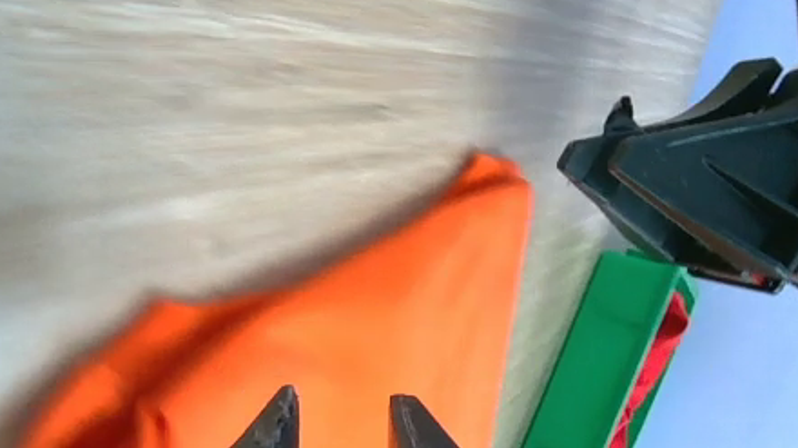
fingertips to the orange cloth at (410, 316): 4.8 inches.
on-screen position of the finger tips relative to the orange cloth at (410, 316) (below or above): Below.
